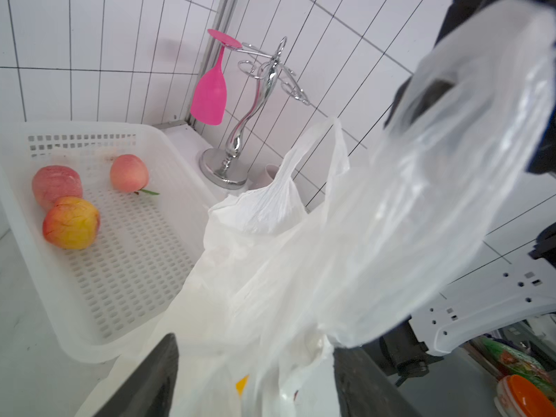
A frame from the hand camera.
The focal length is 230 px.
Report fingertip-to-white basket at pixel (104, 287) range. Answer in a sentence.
The fingertips are 33.2 centimetres from the white basket at pixel (104, 287).
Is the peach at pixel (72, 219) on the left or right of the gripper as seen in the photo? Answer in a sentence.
It's left for the peach at pixel (72, 219).
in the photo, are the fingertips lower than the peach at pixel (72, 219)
Yes.
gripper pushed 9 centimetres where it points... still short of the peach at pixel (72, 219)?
yes
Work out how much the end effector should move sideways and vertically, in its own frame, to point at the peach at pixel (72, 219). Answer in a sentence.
To center the peach at pixel (72, 219) on the tool axis, the gripper moves 24.3 centimetres to the left and 7.0 centimetres down.
